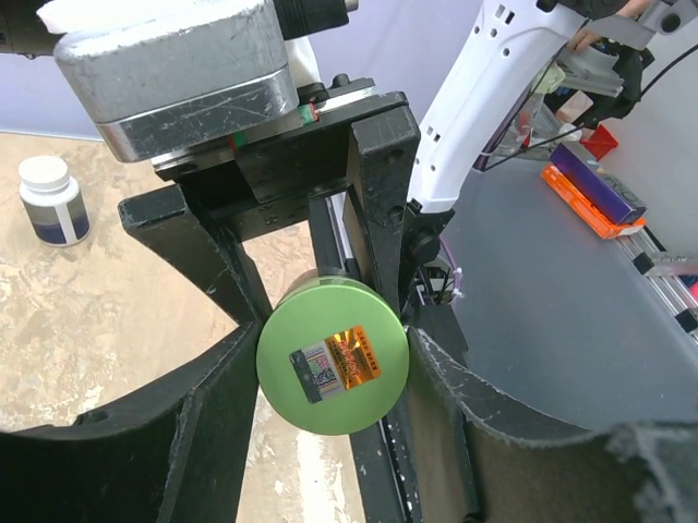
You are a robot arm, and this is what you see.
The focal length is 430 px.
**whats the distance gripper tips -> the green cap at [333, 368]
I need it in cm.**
1.4

